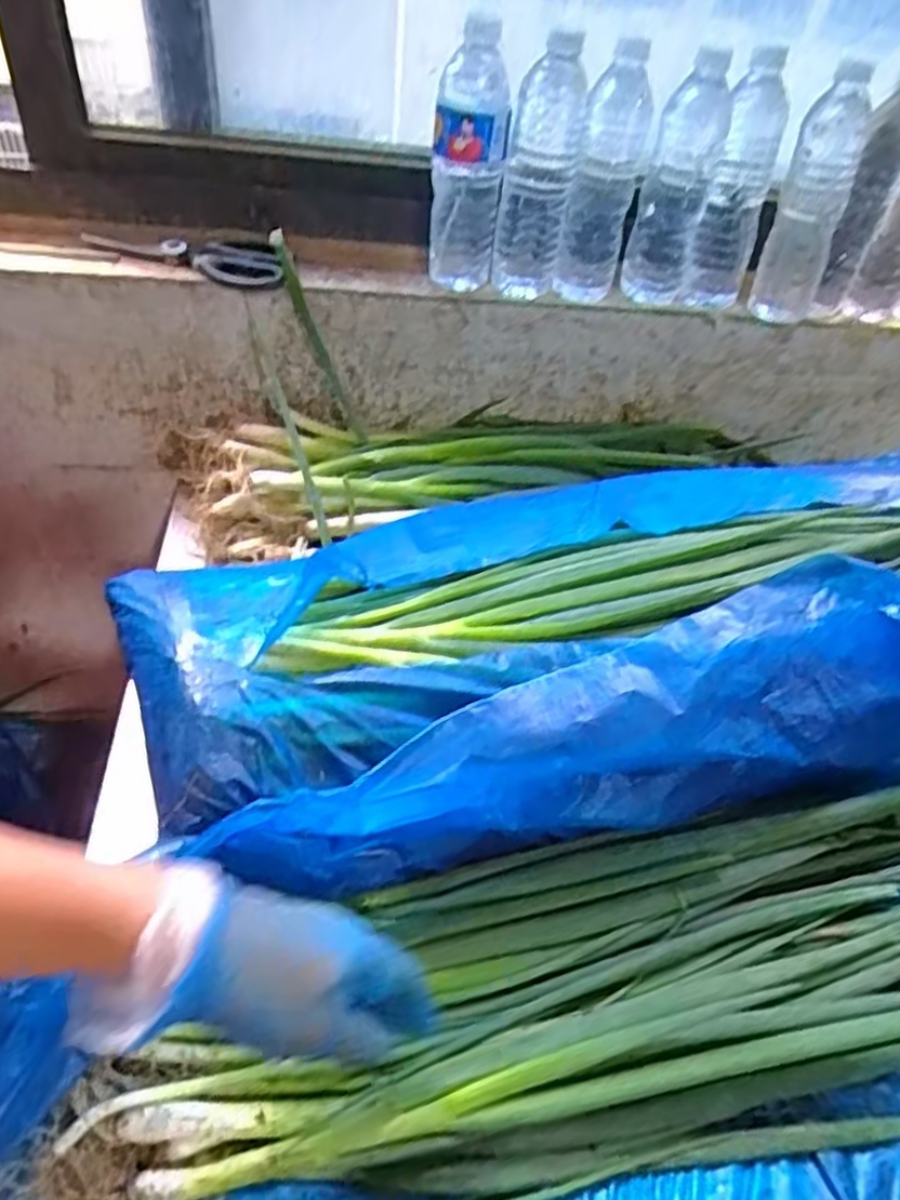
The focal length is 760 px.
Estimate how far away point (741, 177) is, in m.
0.720
